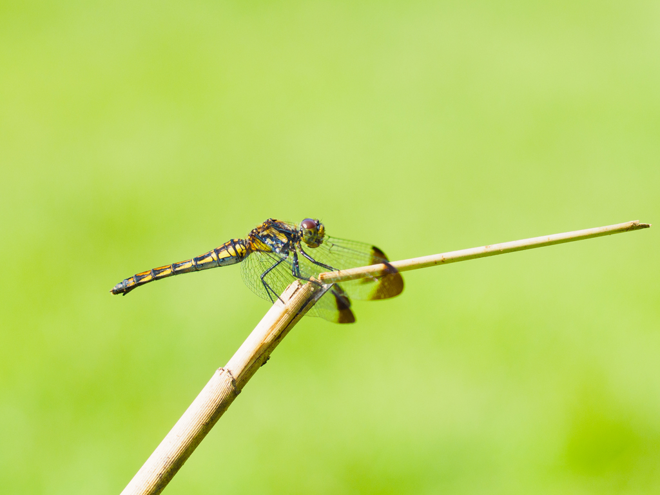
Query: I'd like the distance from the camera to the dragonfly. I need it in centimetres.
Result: 12.0 centimetres
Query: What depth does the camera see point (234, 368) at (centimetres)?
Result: 7.5 centimetres
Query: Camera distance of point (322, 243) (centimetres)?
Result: 12.2 centimetres
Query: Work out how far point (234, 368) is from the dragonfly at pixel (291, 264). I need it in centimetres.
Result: 4.6 centimetres
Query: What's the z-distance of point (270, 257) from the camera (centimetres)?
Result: 12.4 centimetres
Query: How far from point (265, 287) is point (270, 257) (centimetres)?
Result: 0.7 centimetres
